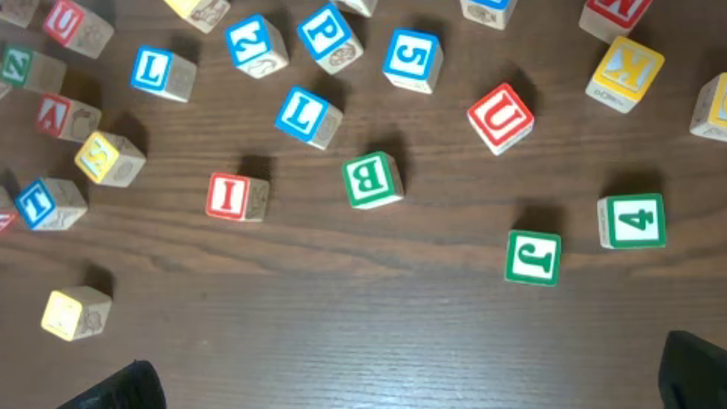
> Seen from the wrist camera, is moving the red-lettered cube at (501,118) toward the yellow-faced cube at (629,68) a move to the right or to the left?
right
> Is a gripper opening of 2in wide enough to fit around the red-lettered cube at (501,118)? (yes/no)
Yes.
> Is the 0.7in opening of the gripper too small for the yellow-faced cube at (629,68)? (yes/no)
Yes.
